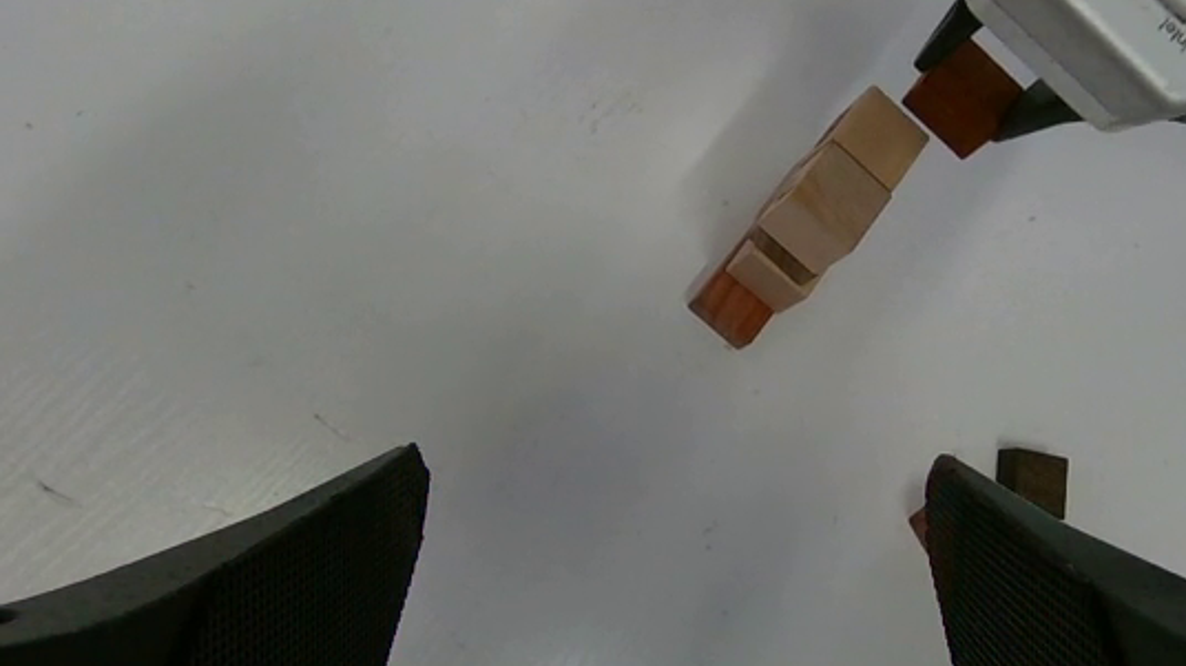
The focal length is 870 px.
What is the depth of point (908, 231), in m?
0.416
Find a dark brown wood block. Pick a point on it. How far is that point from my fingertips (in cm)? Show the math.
Where the fingertips would meet: pixel (670, 469), depth ≈ 14.9 cm
Dark brown wood block: pixel (961, 100), depth ≈ 28.5 cm
Ahead = object depth - fingertip depth = 28.5 - 14.9 = 13.6 cm
Right of the fingertips ≈ 9.1 cm
Down from the fingertips ≈ -10.6 cm
Total distance = √(ahead² + right² + down²) = √(13.6² + 9.1² + (-10.6)²) = 19.5 cm
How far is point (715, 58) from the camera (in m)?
0.398
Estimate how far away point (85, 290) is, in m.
0.299
